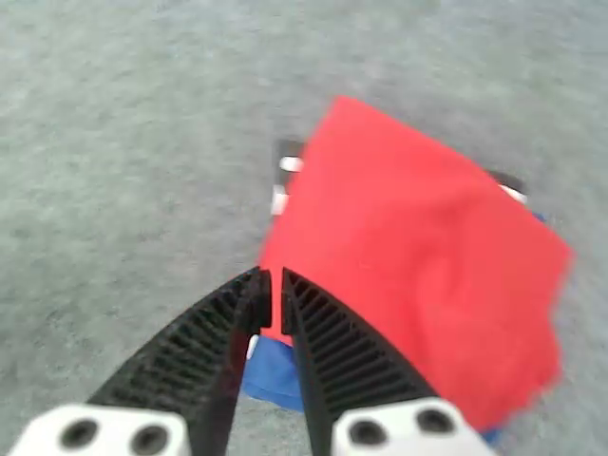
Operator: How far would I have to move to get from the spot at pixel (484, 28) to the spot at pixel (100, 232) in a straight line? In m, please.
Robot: 0.318
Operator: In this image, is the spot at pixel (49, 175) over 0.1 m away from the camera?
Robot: yes
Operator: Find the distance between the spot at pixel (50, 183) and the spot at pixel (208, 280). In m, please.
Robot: 0.123
